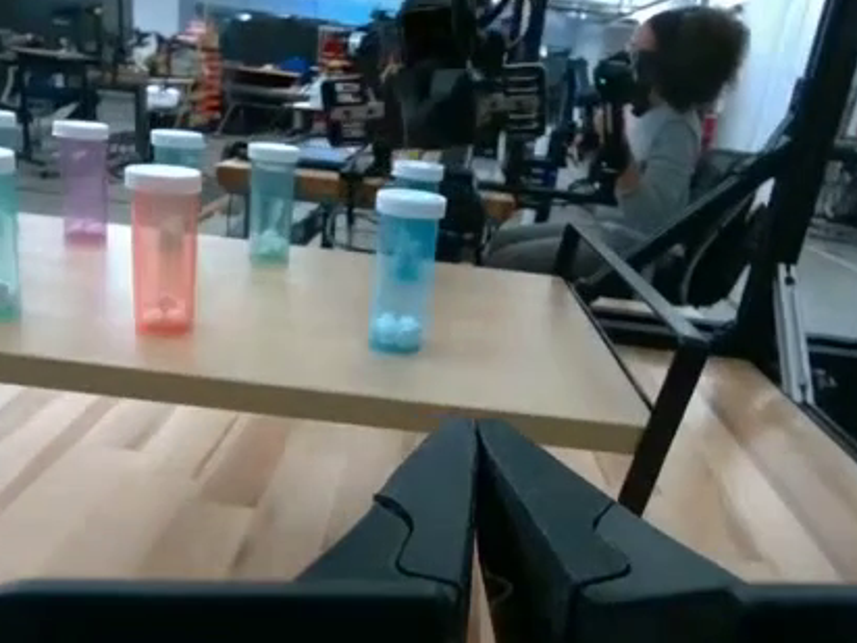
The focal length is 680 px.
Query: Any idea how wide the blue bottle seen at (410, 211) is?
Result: 0.023 m
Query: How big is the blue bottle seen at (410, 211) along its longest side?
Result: 0.065 m
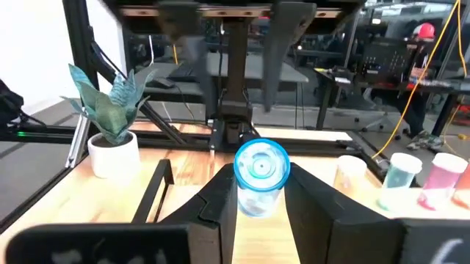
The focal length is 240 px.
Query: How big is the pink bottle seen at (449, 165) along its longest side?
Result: 0.066 m
